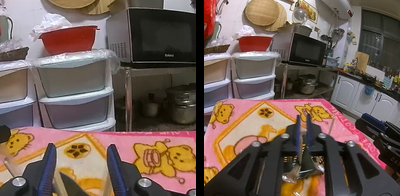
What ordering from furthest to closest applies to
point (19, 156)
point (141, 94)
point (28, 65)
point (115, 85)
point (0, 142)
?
1. point (141, 94)
2. point (115, 85)
3. point (28, 65)
4. point (19, 156)
5. point (0, 142)

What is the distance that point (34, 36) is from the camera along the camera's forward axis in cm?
79.9

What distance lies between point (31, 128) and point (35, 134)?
0.055 meters

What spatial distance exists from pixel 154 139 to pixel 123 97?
603mm

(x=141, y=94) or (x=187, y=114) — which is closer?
(x=187, y=114)

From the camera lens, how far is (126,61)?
81.8 centimetres

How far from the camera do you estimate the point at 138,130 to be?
37.11 inches

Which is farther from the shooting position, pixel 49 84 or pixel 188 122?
pixel 188 122

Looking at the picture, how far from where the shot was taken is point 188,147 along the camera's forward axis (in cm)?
50.1

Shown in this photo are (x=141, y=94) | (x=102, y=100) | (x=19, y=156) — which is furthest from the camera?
(x=141, y=94)

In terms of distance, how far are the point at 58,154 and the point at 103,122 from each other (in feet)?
1.155

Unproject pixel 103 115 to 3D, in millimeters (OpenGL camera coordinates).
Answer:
(29, -84, -844)

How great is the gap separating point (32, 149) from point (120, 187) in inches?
21.63

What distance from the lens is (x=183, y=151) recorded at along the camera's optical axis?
483mm

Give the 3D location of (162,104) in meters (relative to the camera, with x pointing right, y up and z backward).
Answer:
(0.425, -0.036, -1.085)

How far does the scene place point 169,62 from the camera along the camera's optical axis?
766mm

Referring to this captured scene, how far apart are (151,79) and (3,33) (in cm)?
102.5

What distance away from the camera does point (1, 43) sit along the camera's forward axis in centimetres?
71.4

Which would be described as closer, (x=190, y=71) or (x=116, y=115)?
(x=190, y=71)

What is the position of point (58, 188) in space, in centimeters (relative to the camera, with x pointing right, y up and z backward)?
(-4.7, -11.3, -19.1)

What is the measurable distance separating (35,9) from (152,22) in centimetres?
68.3

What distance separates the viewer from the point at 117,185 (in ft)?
0.284

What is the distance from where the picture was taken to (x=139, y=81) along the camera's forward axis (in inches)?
47.25
